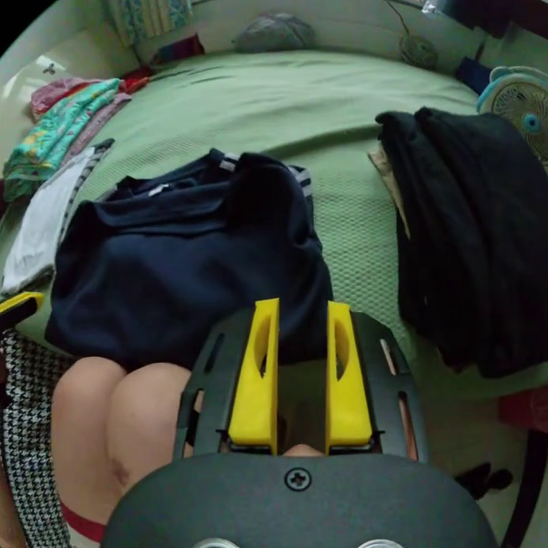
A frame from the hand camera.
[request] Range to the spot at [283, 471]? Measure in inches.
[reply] I'd estimate 1.6 inches.
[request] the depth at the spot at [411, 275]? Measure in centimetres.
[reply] The depth is 21.0 centimetres.
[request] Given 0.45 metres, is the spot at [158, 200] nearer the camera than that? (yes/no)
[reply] Yes
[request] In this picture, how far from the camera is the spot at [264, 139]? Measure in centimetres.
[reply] 38.0 centimetres, roughly.
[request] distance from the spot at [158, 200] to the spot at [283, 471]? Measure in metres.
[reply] Looks like 0.366 metres.
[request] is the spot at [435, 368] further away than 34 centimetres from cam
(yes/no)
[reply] No
